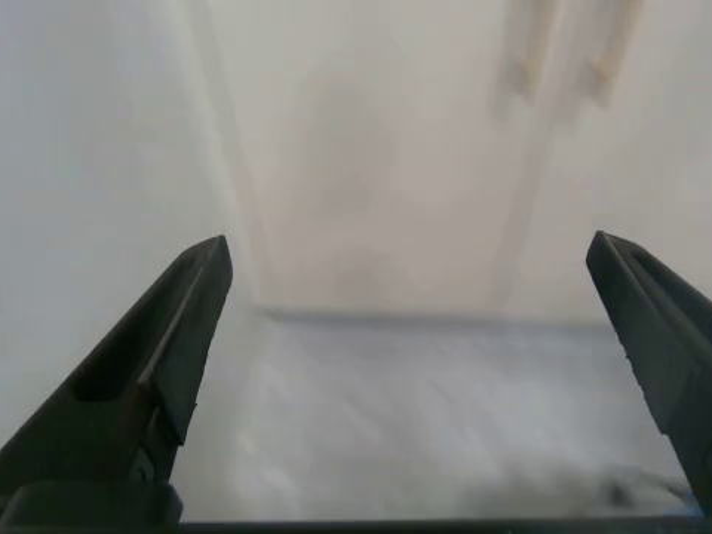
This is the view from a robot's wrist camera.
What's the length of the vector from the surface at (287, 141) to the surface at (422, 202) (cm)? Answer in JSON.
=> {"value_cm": 19.9}
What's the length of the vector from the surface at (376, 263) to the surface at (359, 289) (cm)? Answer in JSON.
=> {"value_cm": 7.0}
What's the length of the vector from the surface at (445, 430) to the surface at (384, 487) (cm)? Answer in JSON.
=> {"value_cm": 14.7}
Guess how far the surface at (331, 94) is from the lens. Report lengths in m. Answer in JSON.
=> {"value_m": 0.577}
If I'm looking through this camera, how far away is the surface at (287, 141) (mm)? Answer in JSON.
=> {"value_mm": 630}
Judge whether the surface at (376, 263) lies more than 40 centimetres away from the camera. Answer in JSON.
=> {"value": true}
